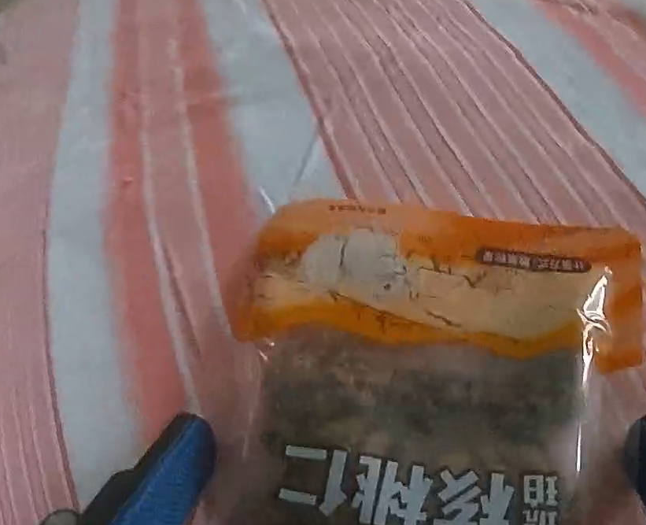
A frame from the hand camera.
Is the camera closer to the spot at <464, 345> than to the spot at <21, 260>? True or false?
true
Is the spot at <154, 171> more in the foreground than the spot at <63, 111>? True or false?
true
Order the spot at <205, 375> and the spot at <263, 85> by distance to the camera: which is closest? Answer in a sentence.
Of the spot at <205, 375> and the spot at <263, 85>, the shallower in depth is the spot at <205, 375>.
camera to the spot at <541, 130> distance pls
Measure in inches. Answer in a sentence.
The distance between the camera and the spot at <541, 130> comes out to 5.7 inches.
Measure the straight-line distance from the spot at <541, 130> to the spot at <263, 85>. Measure in inches. Answer in a sentence.
Taking depth into account, the spot at <541, 130> and the spot at <263, 85> are 4.1 inches apart.
